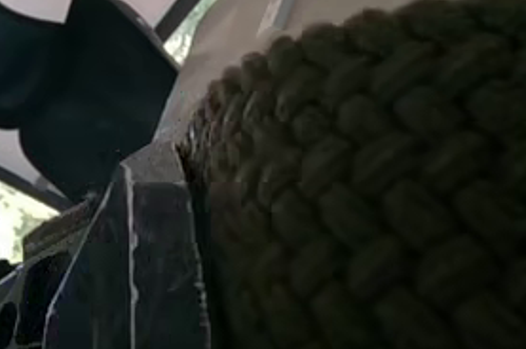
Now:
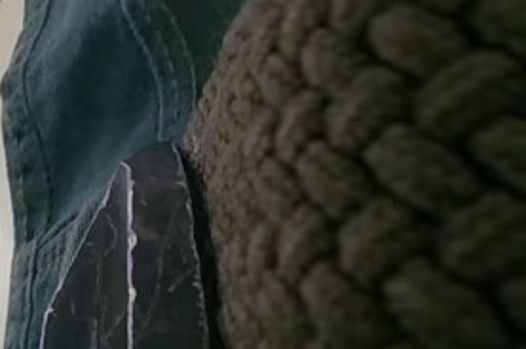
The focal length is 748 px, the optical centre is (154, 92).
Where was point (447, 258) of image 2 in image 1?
on the gripper
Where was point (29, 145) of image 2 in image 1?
out of view
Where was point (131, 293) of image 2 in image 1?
on the gripper
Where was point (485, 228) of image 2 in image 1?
on the gripper
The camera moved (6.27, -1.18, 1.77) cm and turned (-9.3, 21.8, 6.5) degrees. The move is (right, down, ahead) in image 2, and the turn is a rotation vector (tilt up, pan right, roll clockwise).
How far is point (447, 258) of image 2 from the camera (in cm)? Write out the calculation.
Same point in image 1: it moves with the camera, so can't triangulate
Depth ≈ 6.2 cm
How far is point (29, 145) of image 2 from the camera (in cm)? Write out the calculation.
Same point in image 1: out of view, so can't triangulate
Depth ≈ 23.6 cm
